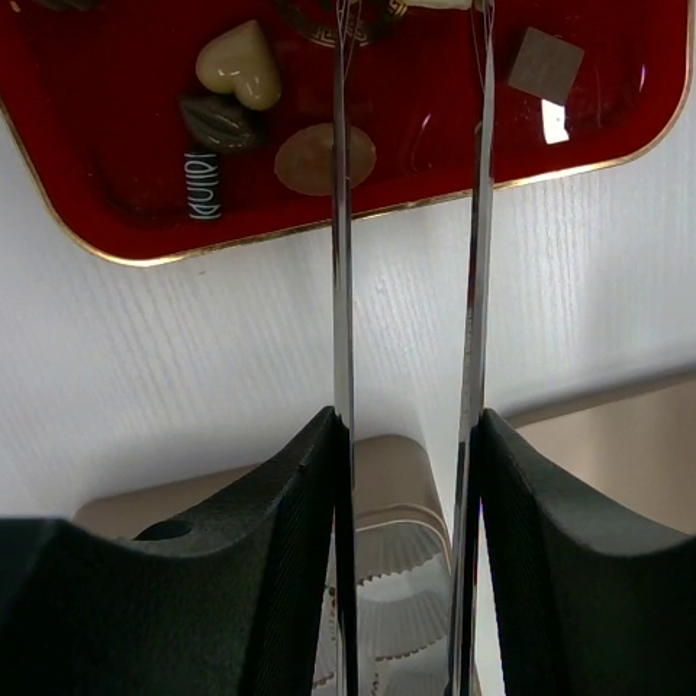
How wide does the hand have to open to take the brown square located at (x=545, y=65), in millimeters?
23 mm
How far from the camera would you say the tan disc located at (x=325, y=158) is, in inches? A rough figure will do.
8 in
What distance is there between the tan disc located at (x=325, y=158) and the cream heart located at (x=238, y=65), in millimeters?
42 mm
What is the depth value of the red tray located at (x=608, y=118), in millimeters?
228 mm
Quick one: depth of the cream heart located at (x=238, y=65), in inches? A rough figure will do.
8 in
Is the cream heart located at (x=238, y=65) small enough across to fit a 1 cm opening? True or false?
False
